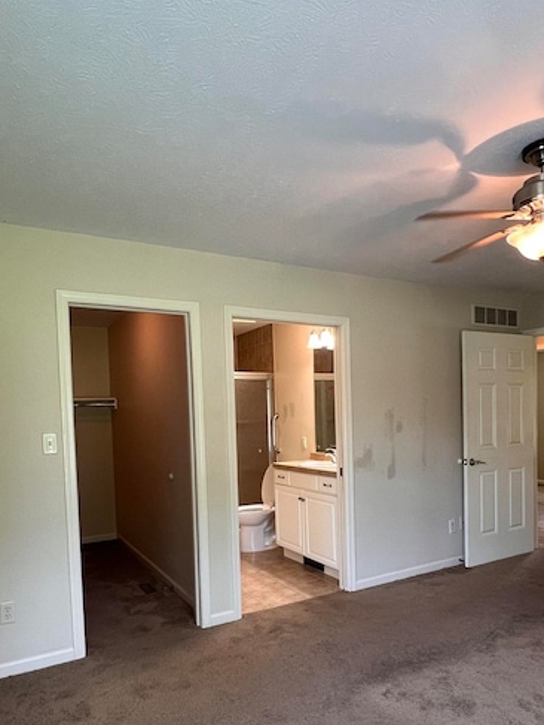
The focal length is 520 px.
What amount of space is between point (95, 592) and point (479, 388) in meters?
3.66

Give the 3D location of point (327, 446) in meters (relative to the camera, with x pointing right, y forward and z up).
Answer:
(0.54, 4.92, -0.85)

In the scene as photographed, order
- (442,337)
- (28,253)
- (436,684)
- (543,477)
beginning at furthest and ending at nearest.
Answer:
(543,477) > (442,337) > (28,253) > (436,684)

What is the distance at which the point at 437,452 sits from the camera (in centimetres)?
436

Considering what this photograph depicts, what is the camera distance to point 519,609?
3294 millimetres

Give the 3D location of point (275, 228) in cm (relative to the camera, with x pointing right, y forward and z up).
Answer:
(3, 308, 72)

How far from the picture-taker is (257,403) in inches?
226

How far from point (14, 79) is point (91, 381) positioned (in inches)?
180

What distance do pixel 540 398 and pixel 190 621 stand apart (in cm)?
733

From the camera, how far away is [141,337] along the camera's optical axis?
4.75 meters

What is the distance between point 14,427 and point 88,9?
2.05 m

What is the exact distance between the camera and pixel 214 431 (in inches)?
134

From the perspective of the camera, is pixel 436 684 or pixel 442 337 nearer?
pixel 436 684

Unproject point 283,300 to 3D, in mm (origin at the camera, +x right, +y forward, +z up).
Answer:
(82, 3742, 394)

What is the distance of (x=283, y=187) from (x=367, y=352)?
1815mm

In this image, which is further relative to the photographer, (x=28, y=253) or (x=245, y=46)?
(x=28, y=253)

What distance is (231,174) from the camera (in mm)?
2442

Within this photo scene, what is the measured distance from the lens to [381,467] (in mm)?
4042

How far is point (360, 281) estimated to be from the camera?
13.5ft

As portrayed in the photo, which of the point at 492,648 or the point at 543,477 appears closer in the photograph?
the point at 492,648

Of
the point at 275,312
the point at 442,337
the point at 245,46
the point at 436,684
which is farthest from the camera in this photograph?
the point at 442,337

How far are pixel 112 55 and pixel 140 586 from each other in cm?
374

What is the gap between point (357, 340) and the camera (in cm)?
404
